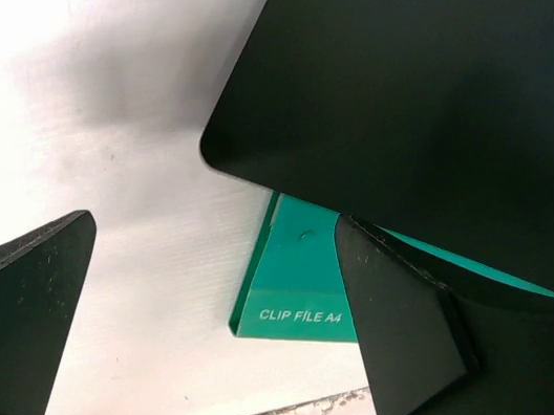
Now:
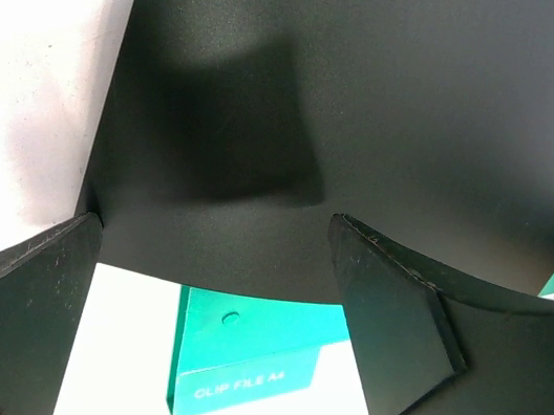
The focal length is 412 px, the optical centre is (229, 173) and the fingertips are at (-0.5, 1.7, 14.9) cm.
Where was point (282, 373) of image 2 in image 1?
[339, 317]
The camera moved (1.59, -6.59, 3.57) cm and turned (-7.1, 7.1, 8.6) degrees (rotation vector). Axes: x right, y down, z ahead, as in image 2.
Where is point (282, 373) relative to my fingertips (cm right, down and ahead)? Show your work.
In image 1: (339, 317)
Lens distortion: small
Without the rotation = (339, 317) rotated by (7.1, -7.1, -8.6) degrees = (299, 246)
Parallax in y = 246 - 373 = -127 px
Pixels from centre = 246 - 173 = 73 px
Depth = (focal length * move down - pixels from centre * move ahead) / parallax = (412 * (-6.59) - 73 * 3.57) / (-127) = (-2715.08 - 260.61) / (-127) = -2975.69 / (-127) = 23.4 cm
Right of the camera ~ 3.0 cm
Down from the camera ~ 11.6 cm
From the fingertips = (right, down, depth) - fingertips = (3.0, 11.6, 23.4) - (-0.5, 1.7, 14.9) = (3.5, 9.9, 8.5) cm
Between the fingers? no
